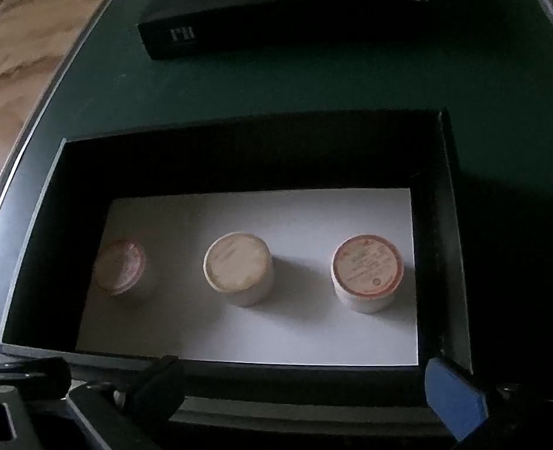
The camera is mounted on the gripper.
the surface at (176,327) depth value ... 0.26 m.
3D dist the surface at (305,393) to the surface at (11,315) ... 0.18 m.
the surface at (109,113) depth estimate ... 0.38 m.
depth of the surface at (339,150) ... 0.27 m.
